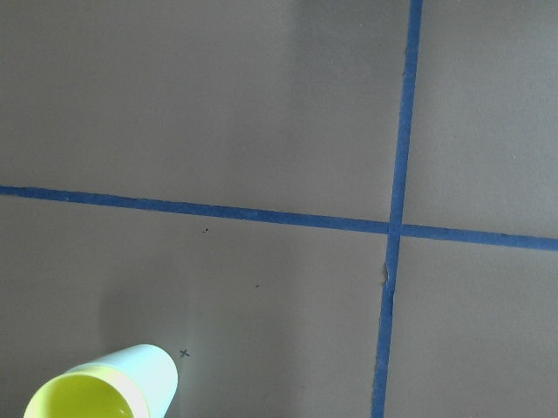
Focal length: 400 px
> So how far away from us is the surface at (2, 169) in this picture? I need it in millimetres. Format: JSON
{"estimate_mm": 364}
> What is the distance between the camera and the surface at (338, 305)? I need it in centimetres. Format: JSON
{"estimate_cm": 33.5}
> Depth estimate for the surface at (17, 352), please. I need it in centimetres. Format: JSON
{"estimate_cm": 35.5}
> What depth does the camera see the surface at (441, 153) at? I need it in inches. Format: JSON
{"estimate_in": 13.2}
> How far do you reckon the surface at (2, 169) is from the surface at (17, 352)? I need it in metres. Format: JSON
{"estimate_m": 0.164}
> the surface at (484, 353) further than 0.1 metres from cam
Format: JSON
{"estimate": true}
